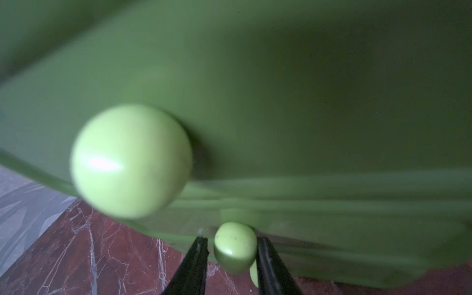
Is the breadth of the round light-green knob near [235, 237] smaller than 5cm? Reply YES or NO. YES
